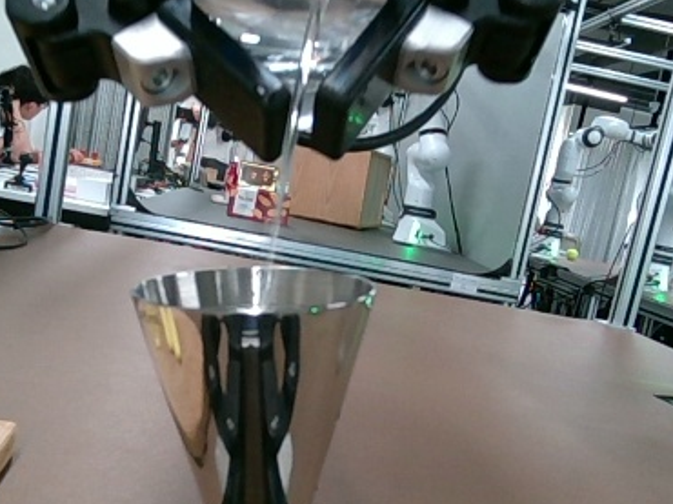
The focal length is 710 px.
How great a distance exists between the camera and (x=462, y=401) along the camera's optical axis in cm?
67.8

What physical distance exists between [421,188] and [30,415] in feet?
7.561

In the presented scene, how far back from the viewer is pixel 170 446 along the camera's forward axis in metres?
0.432

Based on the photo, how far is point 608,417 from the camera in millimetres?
728

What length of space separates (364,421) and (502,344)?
1.679 feet

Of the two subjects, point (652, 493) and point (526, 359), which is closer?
point (652, 493)

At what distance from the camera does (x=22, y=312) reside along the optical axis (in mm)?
674

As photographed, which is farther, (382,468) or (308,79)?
(382,468)

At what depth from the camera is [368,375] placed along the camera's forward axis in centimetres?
70.1

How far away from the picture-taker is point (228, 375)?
0.385 feet

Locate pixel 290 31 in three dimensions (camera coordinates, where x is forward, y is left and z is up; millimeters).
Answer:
(205, 13, 63)

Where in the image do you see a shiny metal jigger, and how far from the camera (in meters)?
[251, 373], 0.117 meters

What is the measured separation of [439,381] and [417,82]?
0.545 metres

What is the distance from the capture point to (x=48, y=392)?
48.0cm

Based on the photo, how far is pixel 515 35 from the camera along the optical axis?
9.05 inches

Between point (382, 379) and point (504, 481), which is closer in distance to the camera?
point (504, 481)

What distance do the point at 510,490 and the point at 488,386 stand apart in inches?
11.20

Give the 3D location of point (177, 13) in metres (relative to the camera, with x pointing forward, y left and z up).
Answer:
(0.213, 0.048, 0.071)
